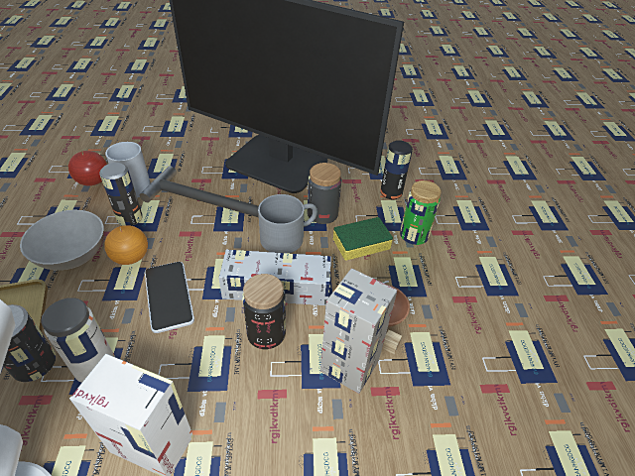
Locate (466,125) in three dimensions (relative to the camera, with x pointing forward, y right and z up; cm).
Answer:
(132.9, 43.3, 32.7)

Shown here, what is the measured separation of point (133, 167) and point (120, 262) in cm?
23.5

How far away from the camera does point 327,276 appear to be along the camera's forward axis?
82.3cm

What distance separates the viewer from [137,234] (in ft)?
2.877

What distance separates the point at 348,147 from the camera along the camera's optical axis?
1.014m

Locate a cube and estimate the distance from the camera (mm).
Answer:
(391,341), 777 mm

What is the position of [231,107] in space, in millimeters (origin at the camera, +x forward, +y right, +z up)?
(1111, -208, 316)

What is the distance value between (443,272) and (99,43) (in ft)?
4.757

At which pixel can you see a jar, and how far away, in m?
(324, 191), 0.938 m

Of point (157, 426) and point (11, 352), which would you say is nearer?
point (157, 426)

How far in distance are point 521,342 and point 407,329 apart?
0.202 m

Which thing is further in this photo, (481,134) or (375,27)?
(481,134)

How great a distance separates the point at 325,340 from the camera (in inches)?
27.09

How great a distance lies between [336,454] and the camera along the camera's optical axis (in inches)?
26.27

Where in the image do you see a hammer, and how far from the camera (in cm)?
(193, 193), 103.2 cm

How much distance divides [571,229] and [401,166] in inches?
16.20

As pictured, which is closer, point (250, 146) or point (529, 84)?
point (250, 146)

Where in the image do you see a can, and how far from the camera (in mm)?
[396,170], 1014 mm

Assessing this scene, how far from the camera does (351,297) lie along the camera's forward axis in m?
0.627

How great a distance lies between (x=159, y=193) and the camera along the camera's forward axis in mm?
1060

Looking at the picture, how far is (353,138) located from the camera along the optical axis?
3.256 ft
